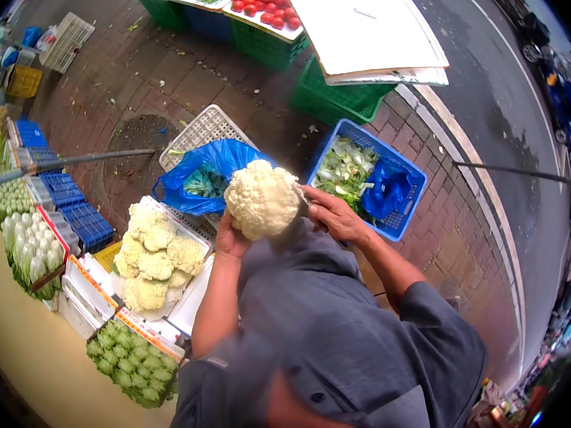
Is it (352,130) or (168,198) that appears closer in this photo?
(168,198)

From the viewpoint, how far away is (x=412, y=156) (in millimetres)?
1350

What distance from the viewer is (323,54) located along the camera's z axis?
0.57 m

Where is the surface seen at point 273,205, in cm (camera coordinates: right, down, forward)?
(-2.2, -1.6, 39.4)

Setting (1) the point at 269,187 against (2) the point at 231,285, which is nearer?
(1) the point at 269,187

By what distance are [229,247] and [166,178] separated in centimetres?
45.1

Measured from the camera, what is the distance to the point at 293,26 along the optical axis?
788 mm

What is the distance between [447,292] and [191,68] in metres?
2.78

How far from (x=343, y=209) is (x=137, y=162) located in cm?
148.4

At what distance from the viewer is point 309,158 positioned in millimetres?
1318

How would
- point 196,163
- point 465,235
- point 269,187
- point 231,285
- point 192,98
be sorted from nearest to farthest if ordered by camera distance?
1. point 269,187
2. point 231,285
3. point 196,163
4. point 192,98
5. point 465,235

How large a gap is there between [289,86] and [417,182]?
952 millimetres

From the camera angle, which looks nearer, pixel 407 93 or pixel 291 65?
pixel 291 65

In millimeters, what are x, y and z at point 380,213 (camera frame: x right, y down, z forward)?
(528, -3, 1142)

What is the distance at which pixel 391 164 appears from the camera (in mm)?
1148

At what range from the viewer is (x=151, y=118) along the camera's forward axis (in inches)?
47.06

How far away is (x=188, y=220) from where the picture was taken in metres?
1.13

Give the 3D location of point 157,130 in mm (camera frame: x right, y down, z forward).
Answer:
(-863, -559, 1214)

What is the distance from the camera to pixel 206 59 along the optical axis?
1124mm

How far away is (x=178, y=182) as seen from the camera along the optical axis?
758 millimetres

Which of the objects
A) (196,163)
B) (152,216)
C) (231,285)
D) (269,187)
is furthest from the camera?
(152,216)

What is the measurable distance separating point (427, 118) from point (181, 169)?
5.514 feet

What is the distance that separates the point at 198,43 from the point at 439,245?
2.39 meters
